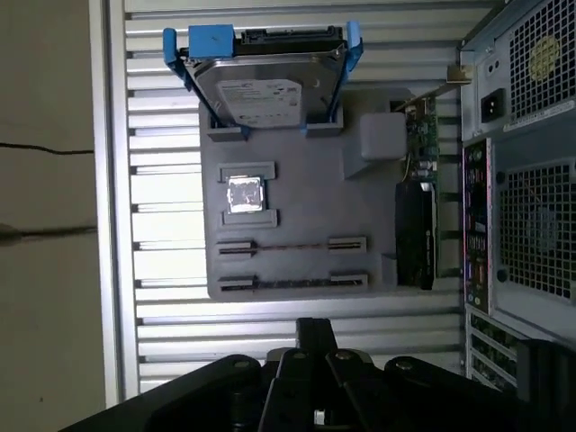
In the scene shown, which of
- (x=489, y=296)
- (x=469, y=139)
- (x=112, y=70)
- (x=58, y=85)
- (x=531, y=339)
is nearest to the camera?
(x=531, y=339)

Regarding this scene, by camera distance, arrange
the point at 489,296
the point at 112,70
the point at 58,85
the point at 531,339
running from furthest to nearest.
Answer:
the point at 58,85
the point at 112,70
the point at 489,296
the point at 531,339

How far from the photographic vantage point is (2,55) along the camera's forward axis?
1160 millimetres

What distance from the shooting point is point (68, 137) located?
116.6 cm

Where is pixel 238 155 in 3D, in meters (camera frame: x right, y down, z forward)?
(-0.051, -0.065, 0.358)

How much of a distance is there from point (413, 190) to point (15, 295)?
139.2cm

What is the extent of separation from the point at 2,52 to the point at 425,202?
146.9cm

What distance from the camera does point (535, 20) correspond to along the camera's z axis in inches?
10.54

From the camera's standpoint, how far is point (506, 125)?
28.3 cm

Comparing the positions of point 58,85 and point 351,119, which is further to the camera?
point 58,85

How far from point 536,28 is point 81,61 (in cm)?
129.9

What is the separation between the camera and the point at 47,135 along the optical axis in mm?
1166

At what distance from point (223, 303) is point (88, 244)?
100.6cm

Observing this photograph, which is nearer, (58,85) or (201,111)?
(201,111)

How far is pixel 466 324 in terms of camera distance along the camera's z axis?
355mm

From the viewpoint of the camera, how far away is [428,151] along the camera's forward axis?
291 millimetres

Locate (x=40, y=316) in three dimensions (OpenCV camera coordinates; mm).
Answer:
(-844, 328, 1193)

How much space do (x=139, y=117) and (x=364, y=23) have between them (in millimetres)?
251

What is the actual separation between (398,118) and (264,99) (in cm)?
10.7

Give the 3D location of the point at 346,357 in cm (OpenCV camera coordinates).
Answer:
(1.8, 4.3, 11.2)

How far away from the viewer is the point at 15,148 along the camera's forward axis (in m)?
1.164

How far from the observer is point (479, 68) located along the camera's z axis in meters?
0.345
